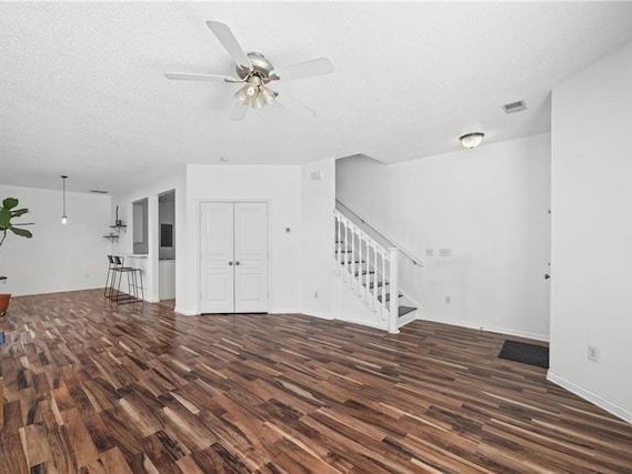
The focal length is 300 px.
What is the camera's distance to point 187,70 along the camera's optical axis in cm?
242

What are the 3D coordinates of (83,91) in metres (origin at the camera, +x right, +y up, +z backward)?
(-2.14, 1.34, -2.70)

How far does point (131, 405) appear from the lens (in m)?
2.35

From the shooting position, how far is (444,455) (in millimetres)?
1862

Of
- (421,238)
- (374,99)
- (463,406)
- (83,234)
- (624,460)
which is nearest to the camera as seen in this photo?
(624,460)

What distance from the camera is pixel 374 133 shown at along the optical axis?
13.0 feet

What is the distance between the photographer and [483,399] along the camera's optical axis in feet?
8.37

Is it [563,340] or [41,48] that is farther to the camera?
[563,340]

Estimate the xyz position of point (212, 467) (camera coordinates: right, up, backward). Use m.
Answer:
(-0.60, -1.34, -1.72)

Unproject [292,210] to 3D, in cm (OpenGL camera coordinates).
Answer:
(-44, 49, -552)

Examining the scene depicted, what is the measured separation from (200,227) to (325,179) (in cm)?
244

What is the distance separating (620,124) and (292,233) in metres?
4.28

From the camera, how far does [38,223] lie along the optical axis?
7526 mm

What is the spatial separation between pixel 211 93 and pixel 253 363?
9.14 feet

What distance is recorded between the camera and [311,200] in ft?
17.7

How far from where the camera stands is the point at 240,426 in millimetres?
2112

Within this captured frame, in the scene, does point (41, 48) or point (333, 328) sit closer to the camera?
point (41, 48)

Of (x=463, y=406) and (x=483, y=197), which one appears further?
(x=483, y=197)

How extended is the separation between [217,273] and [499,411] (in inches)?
179

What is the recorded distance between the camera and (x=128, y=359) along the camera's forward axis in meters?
3.31

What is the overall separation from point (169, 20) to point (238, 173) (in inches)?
144

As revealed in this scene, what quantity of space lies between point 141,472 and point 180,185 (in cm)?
490

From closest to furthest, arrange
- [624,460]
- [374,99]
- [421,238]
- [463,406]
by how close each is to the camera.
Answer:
1. [624,460]
2. [463,406]
3. [374,99]
4. [421,238]
